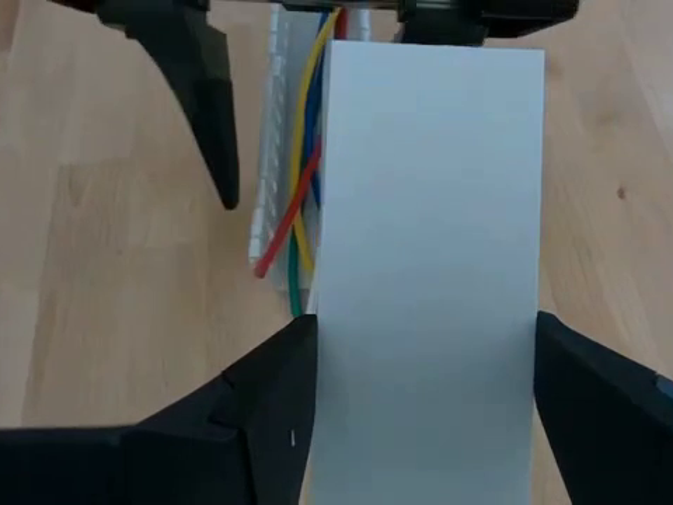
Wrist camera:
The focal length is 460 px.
- true distance the surface at column 87, row 355 to the surface at column 208, row 103: 13.8 cm.
- extra camera distance the surface at column 208, row 103 compared to the surface at column 466, row 140: 7.3 cm.
- closest between the surface at column 87, row 355 and the surface at column 442, row 247: The surface at column 442, row 247.
